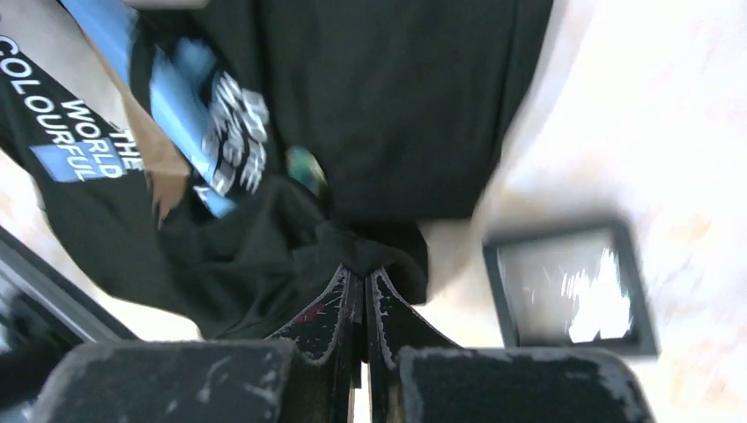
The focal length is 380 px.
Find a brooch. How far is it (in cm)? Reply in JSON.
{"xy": [305, 168], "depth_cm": 24.4}
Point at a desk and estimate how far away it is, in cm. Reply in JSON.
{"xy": [669, 132], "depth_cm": 18.1}
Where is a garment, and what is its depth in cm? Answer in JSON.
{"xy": [388, 106], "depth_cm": 21.8}
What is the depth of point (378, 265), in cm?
13.6
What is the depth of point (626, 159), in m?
0.189
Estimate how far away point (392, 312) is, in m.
0.092
